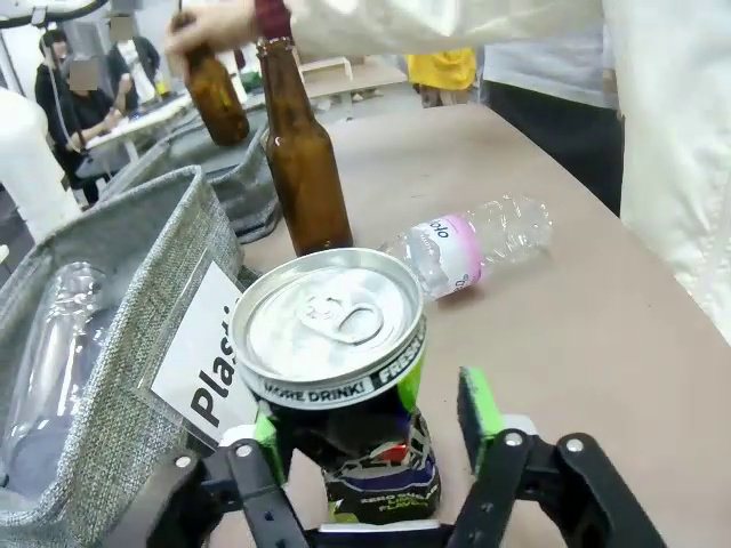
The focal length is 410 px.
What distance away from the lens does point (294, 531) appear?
0.073 meters

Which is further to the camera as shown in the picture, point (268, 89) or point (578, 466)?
point (268, 89)

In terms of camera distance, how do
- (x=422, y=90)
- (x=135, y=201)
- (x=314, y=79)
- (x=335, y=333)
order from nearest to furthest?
1. (x=335, y=333)
2. (x=135, y=201)
3. (x=314, y=79)
4. (x=422, y=90)

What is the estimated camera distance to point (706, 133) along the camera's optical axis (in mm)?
214

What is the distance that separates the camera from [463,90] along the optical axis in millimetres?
1985

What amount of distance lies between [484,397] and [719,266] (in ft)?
0.827

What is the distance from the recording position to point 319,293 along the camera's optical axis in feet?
0.410

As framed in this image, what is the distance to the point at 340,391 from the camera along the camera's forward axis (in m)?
0.100

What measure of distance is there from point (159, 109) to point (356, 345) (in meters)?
2.505

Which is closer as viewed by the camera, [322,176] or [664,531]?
[664,531]

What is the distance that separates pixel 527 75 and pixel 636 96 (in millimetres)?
389

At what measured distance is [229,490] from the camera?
0.093m

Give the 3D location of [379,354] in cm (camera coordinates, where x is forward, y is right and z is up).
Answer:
(10.1, 0.3, -1.8)

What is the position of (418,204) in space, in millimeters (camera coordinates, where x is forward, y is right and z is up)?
(427, 55, 81)

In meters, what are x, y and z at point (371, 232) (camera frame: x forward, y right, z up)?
(0.398, 0.005, 0.049)

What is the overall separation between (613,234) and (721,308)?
0.419 feet

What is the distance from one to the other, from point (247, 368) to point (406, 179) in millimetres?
412

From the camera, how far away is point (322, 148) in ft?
1.034

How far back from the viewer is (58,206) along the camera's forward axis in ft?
1.872

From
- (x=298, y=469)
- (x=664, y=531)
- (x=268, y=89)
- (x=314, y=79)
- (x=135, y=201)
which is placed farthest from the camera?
(x=314, y=79)

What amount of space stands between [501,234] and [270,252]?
0.729ft

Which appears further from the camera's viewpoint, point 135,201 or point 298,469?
point 135,201

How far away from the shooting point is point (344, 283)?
0.417ft
